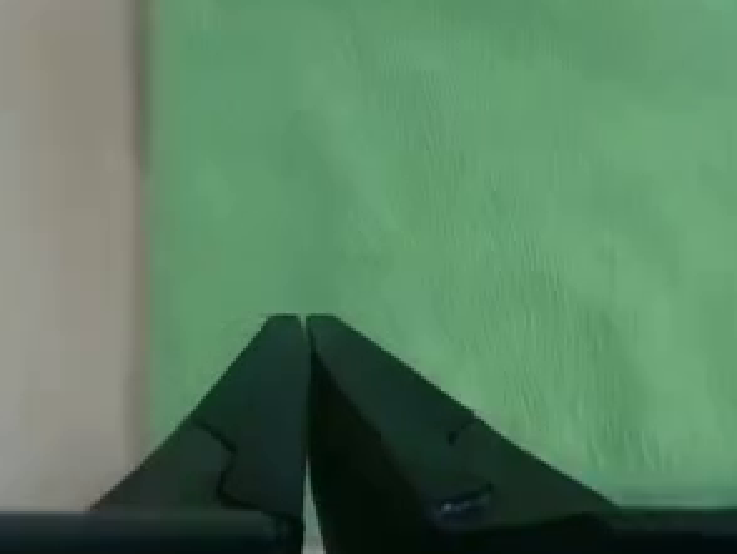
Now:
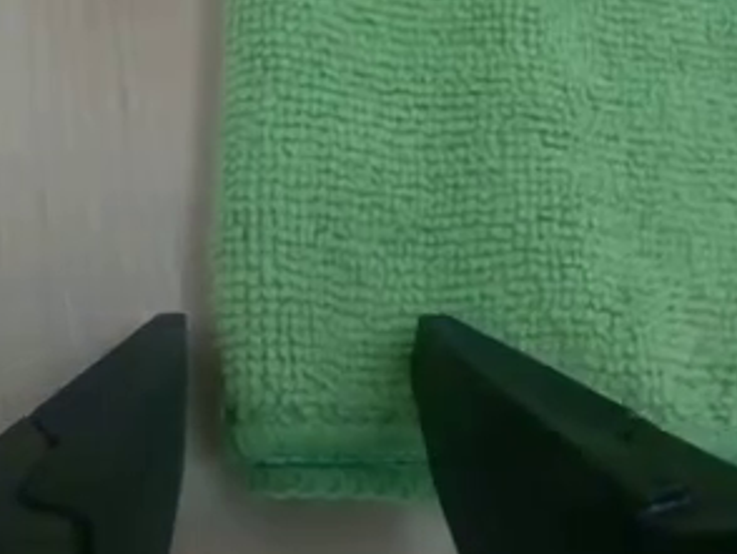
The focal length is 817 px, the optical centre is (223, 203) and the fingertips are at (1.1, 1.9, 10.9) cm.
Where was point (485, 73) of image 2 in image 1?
[329, 230]
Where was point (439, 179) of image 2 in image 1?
[304, 303]
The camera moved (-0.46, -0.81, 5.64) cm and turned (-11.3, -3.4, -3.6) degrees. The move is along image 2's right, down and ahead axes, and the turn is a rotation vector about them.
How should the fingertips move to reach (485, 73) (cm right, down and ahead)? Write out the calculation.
Same point in image 1: (329, 230)
Lens distortion: small
With the camera's turn undone = (329, 230) rotated by (11.3, 3.4, 3.6) degrees = (384, 76)
Shift in x = 384 - 485 = -101 px
Pixels from centre = 384 - 223 = 161 px
Depth = (focal length * move right - pixels from centre * move ahead) / shift = (817 * (-0.46) - 161 * 5.64) / (-101) = (-375.82 - 908.04) / (-101) = -1283.86 / (-101) = 12.7 cm
Right of the camera = (x - centre x) * depth / focal length = (485 - 223) * 12.7 / 817 = 4.1 cm
Down from the camera = (y - centre y) * depth / focal length = (73 - 203) * 12.7 / 817 = -2.0 cm
From the fingertips = (right, down, depth) - fingertips = (4.1, -2.0, 12.7) - (1.1, 1.9, 10.9) = (3.0, -3.9, 1.8) cm
Between the fingers? no
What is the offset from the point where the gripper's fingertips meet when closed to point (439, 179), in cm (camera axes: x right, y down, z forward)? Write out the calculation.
Same point in image 1: (304, 303)
Lens distortion: small
With the camera's turn undone = (304, 303) rotated by (11.3, 3.4, 3.6) degrees = (351, 148)
Shift in x = 351 - 439 = -88 px
Pixels from centre = 351 - 223 = 128 px
Depth = (focal length * move right - pixels from centre * move ahead) / shift = (817 * (-0.46) - 128 * 5.64) / (-88) = (-375.82 - 721.92) / (-88) = -1097.74 / (-88) = 12.5 cm
Right of the camera = (x - centre x) * depth / focal length = (439 - 223) * 12.5 / 817 = 3.3 cm
Down from the camera = (y - centre y) * depth / focal length = (179 - 203) * 12.5 / 817 = -0.4 cm
From the fingertips = (right, down, depth) - fingertips = (3.3, -0.4, 12.5) - (1.1, 1.9, 10.9) = (2.2, -2.3, 1.6) cm
Between the fingers? no
